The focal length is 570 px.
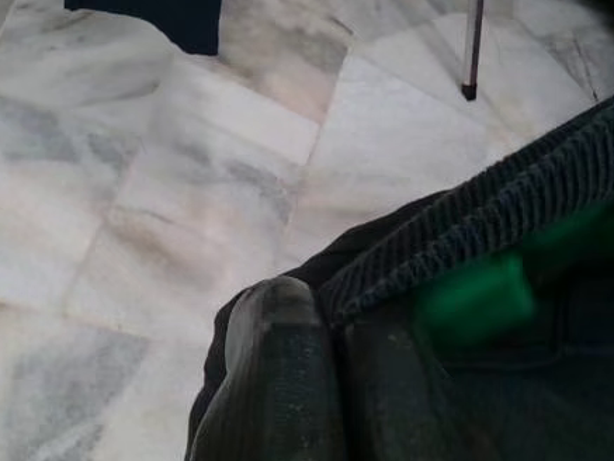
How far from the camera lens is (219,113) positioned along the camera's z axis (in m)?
1.034

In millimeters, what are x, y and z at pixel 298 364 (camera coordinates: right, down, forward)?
(-1, 15, 64)

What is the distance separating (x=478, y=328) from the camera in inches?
4.18

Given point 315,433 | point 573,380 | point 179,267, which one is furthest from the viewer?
point 179,267

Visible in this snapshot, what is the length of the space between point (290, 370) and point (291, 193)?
912 millimetres

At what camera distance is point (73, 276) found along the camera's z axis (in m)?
0.810

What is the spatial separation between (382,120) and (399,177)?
13.8 cm

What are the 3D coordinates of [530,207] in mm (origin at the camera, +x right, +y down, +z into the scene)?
(29, -3, 76)

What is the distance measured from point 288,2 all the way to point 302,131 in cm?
36.8

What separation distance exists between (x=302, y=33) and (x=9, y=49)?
0.566 metres

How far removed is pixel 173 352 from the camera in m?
0.782

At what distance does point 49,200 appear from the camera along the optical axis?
86.8 centimetres

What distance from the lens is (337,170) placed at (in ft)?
3.344

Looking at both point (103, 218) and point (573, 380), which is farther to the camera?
point (103, 218)

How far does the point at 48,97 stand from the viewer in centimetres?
97.2

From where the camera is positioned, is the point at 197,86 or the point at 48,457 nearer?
the point at 48,457

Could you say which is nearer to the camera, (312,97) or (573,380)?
(573,380)

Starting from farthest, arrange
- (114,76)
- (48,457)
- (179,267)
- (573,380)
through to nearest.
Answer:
(114,76), (179,267), (48,457), (573,380)

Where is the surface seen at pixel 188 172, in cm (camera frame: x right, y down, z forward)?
(-19.7, -9.7, 94.9)

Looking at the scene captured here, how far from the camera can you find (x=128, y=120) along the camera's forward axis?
38.67 inches

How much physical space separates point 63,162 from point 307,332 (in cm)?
93.7

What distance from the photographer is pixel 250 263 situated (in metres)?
0.884

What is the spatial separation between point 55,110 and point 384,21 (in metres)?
0.725
